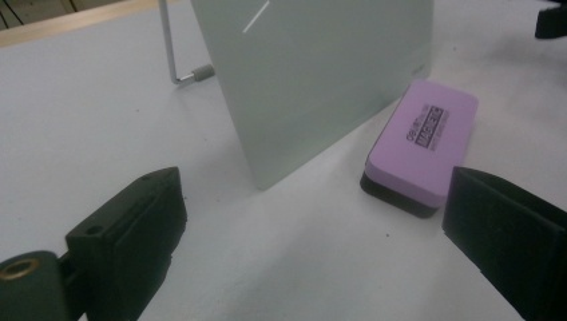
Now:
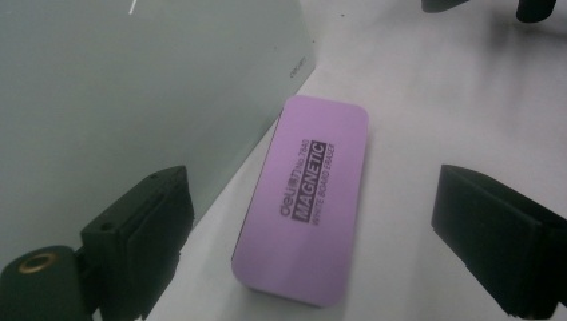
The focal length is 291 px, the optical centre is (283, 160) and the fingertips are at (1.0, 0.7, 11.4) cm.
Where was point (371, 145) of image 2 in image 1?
[473, 131]
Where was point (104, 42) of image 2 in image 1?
out of view
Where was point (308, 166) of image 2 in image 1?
[428, 118]
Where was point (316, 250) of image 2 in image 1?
[432, 164]
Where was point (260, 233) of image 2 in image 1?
[391, 144]
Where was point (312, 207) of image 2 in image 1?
[430, 141]
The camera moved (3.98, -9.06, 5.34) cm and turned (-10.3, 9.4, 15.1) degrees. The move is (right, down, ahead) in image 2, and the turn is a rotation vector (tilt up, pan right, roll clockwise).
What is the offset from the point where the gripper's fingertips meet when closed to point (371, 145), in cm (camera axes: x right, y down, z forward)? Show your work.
Match in image 1: (473, 131)
Lens distortion: small
With the camera's turn undone = (473, 131) rotated by (10.3, -9.4, -15.1) degrees = (399, 41)
Disparity in y = 41 - 145 = -104 px
Pixels from centre = 41 - 160 = -119 px
Depth = (focal length * move down - pixels from centre * move ahead) / disparity = (291 * (-9.06) - (-119) * 5.34) / (-104) = (-2636.46 - (-635.46)) / (-104) = -2001 / (-104) = 19.2 cm
Right of the camera = (x - centre x) * depth / focal length = (371 - 283) * 19.2 / 291 = 5.8 cm
Down from the camera = (y - centre y) * depth / focal length = (145 - 160) * 19.2 / 291 = -1.0 cm
Offset = (right, down, depth) - fingertips = (5.8, -1.0, 19.2) - (1.0, 0.7, 11.4) = (4.8, -1.7, 7.8) cm
Would closing now pinch that exact spot? no
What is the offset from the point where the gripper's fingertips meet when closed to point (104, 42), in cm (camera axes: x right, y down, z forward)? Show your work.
Match in image 1: out of view, so can't triangulate
Depth by eye: about 10.7 cm
Right of the camera = (x - centre x) * depth / focal length = (104 - 283) * 10.7 / 291 = -6.6 cm
Down from the camera = (y - centre y) * depth / focal length = (42 - 160) * 10.7 / 291 = -4.3 cm
Offset = (right, down, depth) - fingertips = (-6.6, -4.3, 10.7) - (1.0, 0.7, 11.4) = (-7.6, -5.0, -0.7) cm
Would closing now pinch that exact spot? no
